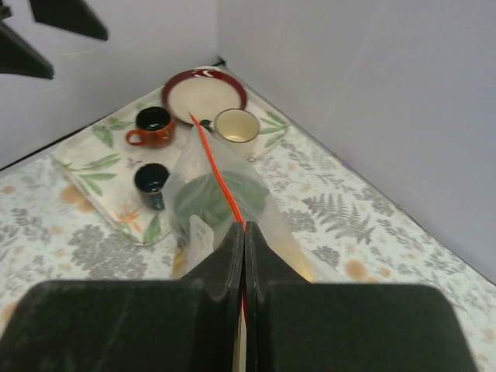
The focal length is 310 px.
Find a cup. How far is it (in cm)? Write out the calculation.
Position in the image: (156, 124)
Opposite edges: (149, 146), (152, 107)
Size in the image = sqrt((152 - 149)^2 + (146 - 107)^2) = 39 px
Actual size: about 8.1 cm
Depth = focal length * actual size / size in the image = 310 * 8.1 / 39 = 64.4 cm
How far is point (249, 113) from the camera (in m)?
0.617
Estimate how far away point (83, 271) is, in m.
0.515
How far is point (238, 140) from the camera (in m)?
0.637
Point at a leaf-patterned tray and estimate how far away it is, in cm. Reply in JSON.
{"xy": [97, 158], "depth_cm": 62.7}
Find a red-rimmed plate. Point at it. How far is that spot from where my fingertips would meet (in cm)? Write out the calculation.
Where the fingertips would meet: pixel (245, 228), depth: about 14.9 cm
Red-rimmed plate: pixel (204, 92), depth: about 75.0 cm
Ahead = object depth - fingertip depth = 75.0 - 14.9 = 60.1 cm
Right of the fingertips: about -10.7 cm
Down from the fingertips: about -25.8 cm
Total distance = sqrt(ahead^2 + right^2 + down^2) = sqrt(60.1^2 + (-10.7)^2 + (-25.8)^2) = 66.3 cm
